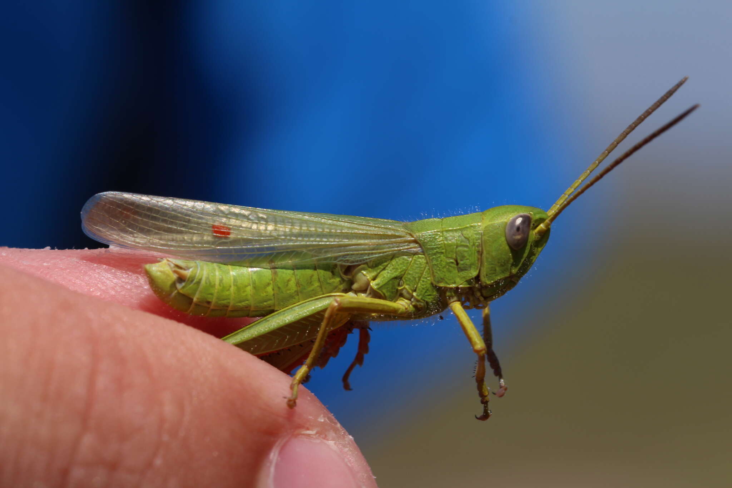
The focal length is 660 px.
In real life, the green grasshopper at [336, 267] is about 2.6 cm long.
